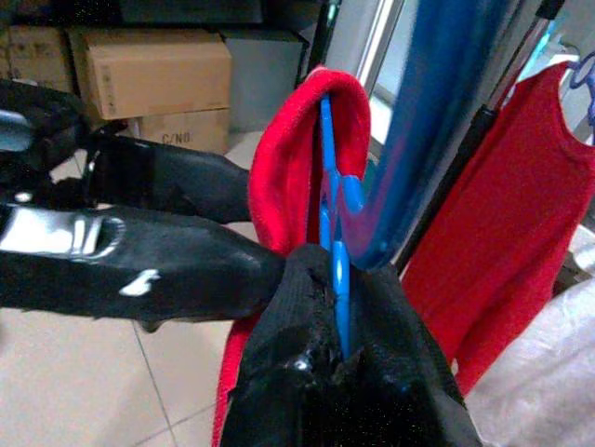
1. depth of pixel (x=187, y=187)
I need it in millimetres. No need to be exact. Answer in a sentence.
That's 140 mm.
2. Estimate how far from the lens pixel (x=245, y=264) is. I need it in millimetres. No need to be exact. Tell me briefly.
88 mm.
3. Estimate depth: pixel (x=99, y=88). I need it in millimetres. No need to be exact. Tell me briefly.
About 1093 mm from the camera.
4. Need depth of pixel (x=166, y=206) from the camera. I need it in millimetres. No need to be exact. Tell me briefly.
Depth: 141 mm.
5. which of pixel (x=248, y=253) and pixel (x=473, y=140) does the camera see from farther away
Answer in a sentence.
That would be pixel (x=473, y=140).
